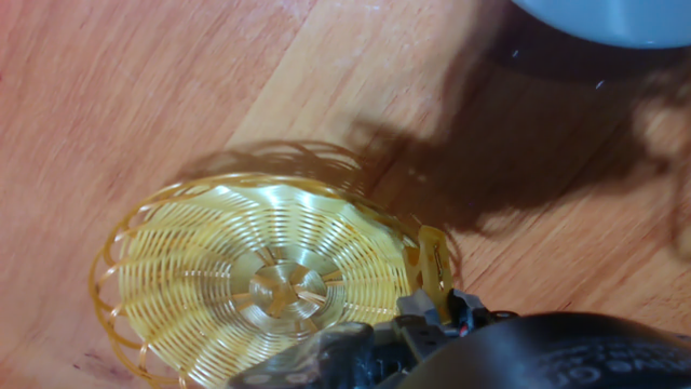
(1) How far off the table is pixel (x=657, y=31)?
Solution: 3.2 centimeters
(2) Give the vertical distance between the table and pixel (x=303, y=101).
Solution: 0.0 centimeters
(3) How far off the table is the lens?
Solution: 25.5 centimeters
